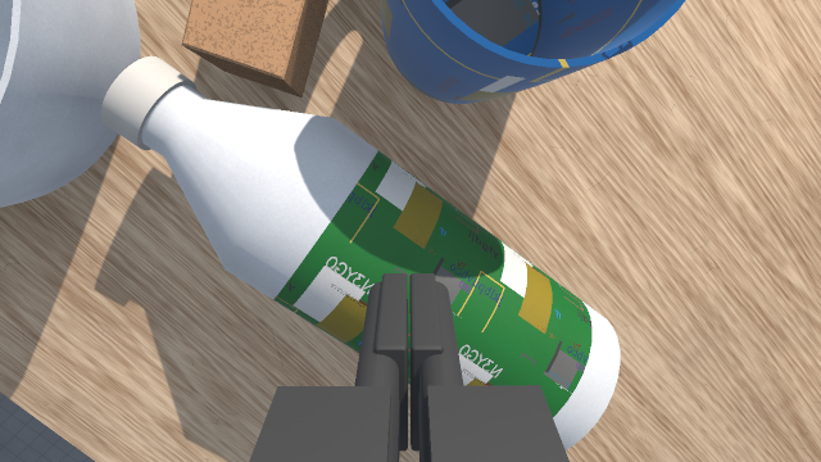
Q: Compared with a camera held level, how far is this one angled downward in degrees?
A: ~78 degrees
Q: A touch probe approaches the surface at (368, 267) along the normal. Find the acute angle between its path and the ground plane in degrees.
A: ~86 degrees
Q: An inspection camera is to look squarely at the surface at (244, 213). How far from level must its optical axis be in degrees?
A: ~60 degrees
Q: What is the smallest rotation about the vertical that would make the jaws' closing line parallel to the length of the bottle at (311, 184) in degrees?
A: ~36 degrees
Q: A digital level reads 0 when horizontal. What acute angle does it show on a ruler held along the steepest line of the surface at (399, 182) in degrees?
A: ~60 degrees
